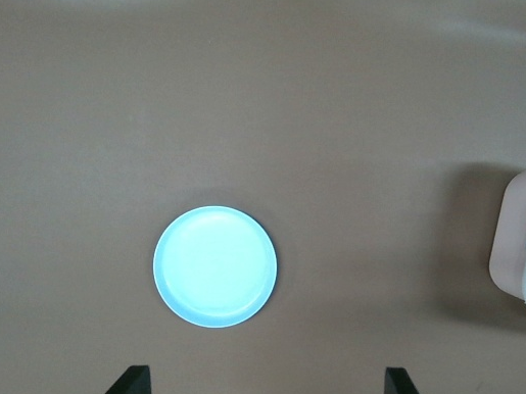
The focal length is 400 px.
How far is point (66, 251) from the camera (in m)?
0.606
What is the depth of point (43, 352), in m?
0.615
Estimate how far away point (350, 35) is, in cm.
59.8
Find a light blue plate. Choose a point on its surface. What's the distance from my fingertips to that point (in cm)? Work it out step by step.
Where the fingertips would meet: at (267, 389), depth ≈ 16.4 cm
Light blue plate: at (214, 263), depth ≈ 61.2 cm
Ahead = object depth − fingertip depth = 61.2 − 16.4 = 44.8 cm
Right of the fingertips ≈ -10.9 cm
Down from the fingertips ≈ -2.6 cm
Total distance = √(ahead² + right² + down²) = √(44.8² + (-10.9)² + (-2.6)²) = 46.2 cm
